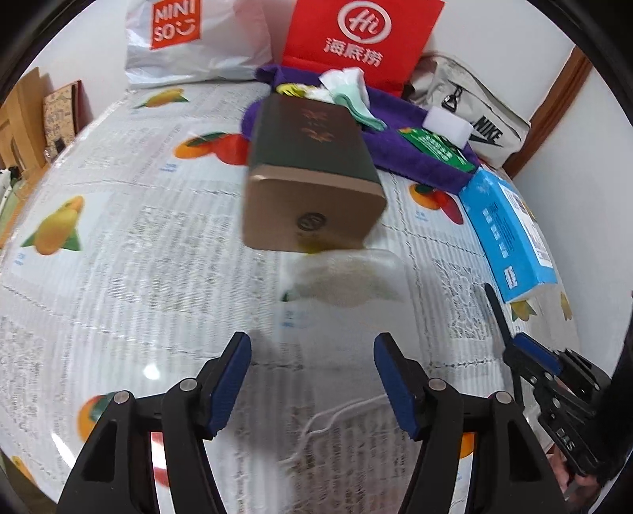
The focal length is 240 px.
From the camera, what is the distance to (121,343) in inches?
4.12

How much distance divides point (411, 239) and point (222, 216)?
0.523ft

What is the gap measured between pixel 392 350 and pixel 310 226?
0.275ft

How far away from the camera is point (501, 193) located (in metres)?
0.207

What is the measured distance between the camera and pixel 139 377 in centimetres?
10.0

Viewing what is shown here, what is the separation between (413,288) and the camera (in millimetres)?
177

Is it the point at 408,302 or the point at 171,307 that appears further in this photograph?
the point at 408,302

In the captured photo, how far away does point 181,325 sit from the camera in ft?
0.397

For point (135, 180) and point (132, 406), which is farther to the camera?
point (135, 180)

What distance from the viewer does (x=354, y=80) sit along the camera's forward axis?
0.219m

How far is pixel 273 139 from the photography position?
0.123 metres

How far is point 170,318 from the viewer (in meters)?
0.121

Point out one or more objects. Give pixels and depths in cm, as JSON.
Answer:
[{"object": "bench", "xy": [119, 277], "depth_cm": 12.0}]

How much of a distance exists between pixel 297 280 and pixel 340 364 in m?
0.058

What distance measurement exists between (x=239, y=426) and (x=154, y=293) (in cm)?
9.0

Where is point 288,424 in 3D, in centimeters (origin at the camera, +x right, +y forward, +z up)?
(-1.3, 11.3, -8.1)

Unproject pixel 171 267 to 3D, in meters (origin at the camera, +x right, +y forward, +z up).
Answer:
(-0.089, 0.135, 0.004)

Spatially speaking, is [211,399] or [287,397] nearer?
[211,399]
